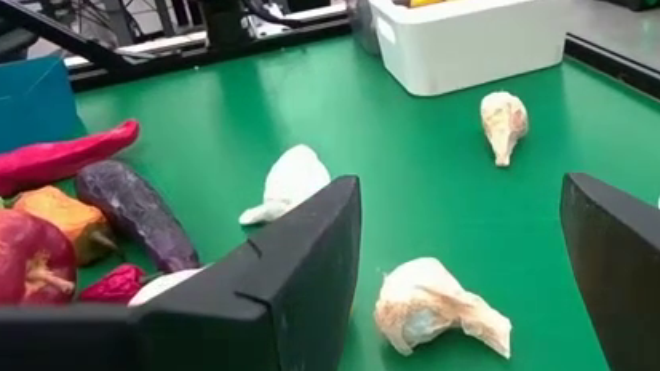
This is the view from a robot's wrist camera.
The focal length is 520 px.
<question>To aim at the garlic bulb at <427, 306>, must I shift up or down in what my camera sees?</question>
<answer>Down.</answer>
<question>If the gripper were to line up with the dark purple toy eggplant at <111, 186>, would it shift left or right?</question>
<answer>Left.</answer>
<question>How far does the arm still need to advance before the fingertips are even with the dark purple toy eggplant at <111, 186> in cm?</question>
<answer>22.3 cm.</answer>
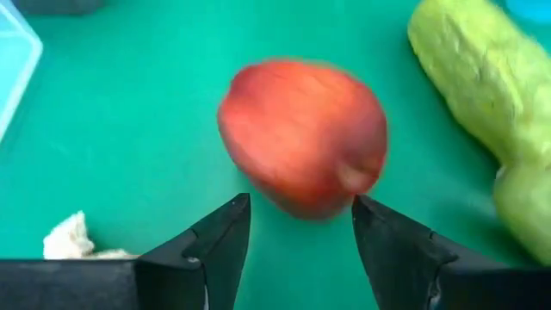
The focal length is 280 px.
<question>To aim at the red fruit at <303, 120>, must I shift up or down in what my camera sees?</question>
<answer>Up.</answer>
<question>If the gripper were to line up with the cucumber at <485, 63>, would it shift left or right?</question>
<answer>Right.</answer>
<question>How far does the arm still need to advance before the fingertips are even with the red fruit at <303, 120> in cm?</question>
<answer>1.2 cm.</answer>
